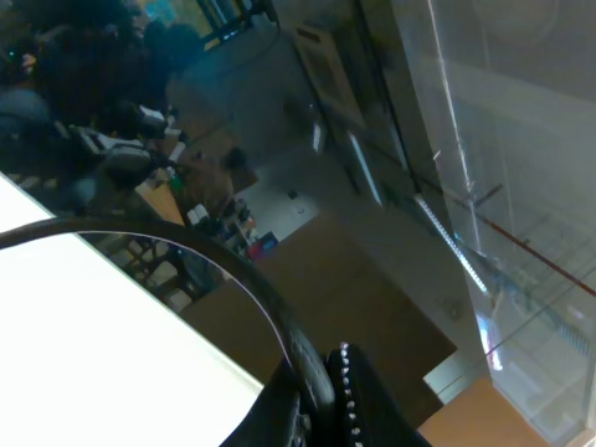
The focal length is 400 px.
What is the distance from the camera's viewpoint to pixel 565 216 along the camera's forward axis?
1171mm

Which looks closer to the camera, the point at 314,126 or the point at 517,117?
the point at 517,117

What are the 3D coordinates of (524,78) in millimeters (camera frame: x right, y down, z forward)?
(585, -374, 998)

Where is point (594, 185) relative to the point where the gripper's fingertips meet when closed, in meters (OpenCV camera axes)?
(0.775, -0.134, 0.910)

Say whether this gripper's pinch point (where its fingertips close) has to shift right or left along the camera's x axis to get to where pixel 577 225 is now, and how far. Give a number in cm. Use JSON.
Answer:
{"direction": "right", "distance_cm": 83.6}

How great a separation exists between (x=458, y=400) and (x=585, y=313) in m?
0.76

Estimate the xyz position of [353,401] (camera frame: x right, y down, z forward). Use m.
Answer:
(0.010, 0.031, 0.069)

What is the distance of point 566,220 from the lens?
117.7cm

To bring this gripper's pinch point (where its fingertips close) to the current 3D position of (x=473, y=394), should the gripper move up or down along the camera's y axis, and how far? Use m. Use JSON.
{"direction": "down", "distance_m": 0.388}

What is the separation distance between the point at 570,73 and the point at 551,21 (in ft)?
0.41

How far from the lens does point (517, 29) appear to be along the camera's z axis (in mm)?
924

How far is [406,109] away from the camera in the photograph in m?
1.63

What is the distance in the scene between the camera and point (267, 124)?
164.5 cm

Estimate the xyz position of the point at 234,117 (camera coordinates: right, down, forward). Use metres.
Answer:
(-0.246, -0.412, 1.585)

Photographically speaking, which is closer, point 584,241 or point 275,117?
point 584,241

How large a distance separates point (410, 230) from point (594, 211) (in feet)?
3.33

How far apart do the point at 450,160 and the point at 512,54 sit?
60.2 cm

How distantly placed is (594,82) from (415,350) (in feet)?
2.90

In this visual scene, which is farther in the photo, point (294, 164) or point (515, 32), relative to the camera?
point (294, 164)

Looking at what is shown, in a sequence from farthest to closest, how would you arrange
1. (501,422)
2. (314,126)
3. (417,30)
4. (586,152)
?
(314,126)
(417,30)
(586,152)
(501,422)

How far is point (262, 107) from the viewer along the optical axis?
160.7 cm

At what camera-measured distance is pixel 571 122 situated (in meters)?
0.94

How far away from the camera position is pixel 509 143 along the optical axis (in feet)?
3.92

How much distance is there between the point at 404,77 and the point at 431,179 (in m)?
0.49

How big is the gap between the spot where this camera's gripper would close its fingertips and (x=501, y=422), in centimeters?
101.3

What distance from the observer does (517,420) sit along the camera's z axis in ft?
2.88

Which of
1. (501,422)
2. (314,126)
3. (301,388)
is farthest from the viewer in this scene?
(314,126)
